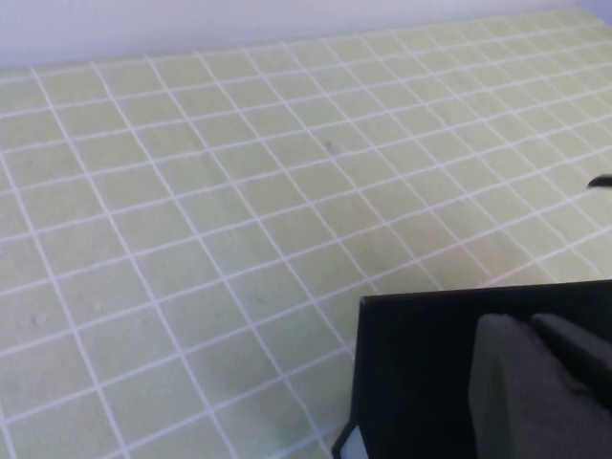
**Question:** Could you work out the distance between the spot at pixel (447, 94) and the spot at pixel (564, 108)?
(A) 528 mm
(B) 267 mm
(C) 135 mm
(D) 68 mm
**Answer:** (C)

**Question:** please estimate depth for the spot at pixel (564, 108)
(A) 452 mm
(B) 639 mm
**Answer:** (B)

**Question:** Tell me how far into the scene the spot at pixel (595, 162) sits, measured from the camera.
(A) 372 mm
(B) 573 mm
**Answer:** (B)

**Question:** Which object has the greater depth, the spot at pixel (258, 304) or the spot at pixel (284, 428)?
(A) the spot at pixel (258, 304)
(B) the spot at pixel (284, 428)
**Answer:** (A)

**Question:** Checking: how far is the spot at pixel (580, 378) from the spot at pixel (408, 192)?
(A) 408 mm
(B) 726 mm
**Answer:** (A)

